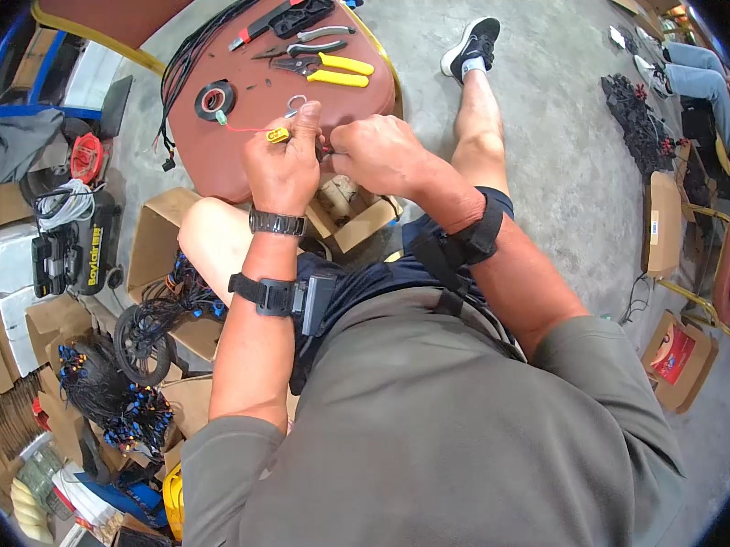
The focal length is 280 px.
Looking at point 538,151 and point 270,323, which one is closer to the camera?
point 270,323

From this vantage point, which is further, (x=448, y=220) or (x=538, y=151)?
(x=538, y=151)

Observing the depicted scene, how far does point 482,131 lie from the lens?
1.673ft

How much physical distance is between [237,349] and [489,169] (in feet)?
1.654

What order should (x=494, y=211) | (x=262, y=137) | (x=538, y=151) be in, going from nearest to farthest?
(x=262, y=137), (x=494, y=211), (x=538, y=151)

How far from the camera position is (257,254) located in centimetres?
26.2

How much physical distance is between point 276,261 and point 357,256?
0.620 meters

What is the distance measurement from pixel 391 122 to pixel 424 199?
92 mm

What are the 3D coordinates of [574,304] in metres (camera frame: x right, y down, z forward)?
(0.216, 0.031, 0.228)

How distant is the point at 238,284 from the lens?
0.889 feet

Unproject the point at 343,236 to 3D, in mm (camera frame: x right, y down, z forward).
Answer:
(-56, -97, 739)

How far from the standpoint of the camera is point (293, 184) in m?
0.243

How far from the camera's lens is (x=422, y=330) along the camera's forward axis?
0.926ft

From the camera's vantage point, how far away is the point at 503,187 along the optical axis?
0.480 m

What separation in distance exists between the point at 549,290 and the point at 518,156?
0.709 meters

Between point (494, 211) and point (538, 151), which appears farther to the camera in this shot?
point (538, 151)

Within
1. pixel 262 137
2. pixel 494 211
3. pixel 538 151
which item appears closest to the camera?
pixel 262 137

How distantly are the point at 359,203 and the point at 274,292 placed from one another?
0.623m

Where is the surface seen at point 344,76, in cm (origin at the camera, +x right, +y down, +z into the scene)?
(-2.7, -28.4, 33.2)

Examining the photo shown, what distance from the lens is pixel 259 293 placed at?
0.259 meters

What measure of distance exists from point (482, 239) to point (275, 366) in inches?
9.52

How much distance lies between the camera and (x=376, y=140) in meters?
0.248

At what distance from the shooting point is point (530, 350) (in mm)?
258
